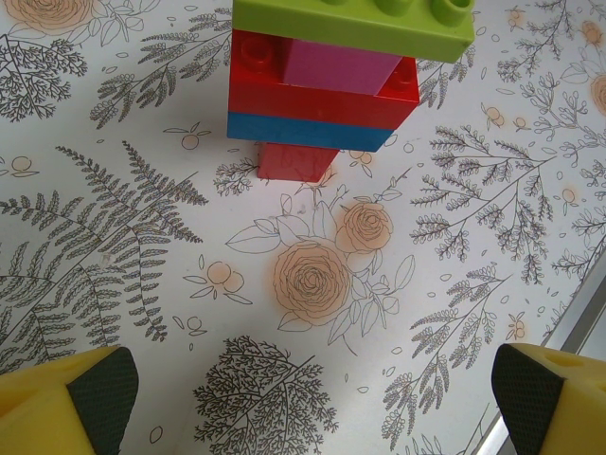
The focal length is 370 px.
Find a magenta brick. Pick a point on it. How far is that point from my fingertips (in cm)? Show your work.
Where the fingertips would meet: at (313, 363), depth ≈ 9.4 cm
Magenta brick: at (316, 65), depth ≈ 10.6 cm
Ahead = object depth − fingertip depth = 10.6 − 9.4 = 1.2 cm
Right of the fingertips ≈ 0.1 cm
Down from the fingertips ≈ -8.1 cm
Distance = √(ahead² + right² + down²) = √(1.2² + 0.1² + (-8.1)²) = 8.2 cm
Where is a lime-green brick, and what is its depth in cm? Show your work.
Position in the image: (419, 28)
Edges: (247, 31), (472, 31)
Apparent size = 472 − 247 = 225 px
True size ≈ 5.9 cm
Depth = focal length × true size / apparent size = 370 × 5.9 / 225 = 9.7 cm
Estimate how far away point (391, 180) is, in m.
0.203
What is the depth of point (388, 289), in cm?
18.7
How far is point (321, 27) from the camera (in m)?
0.091
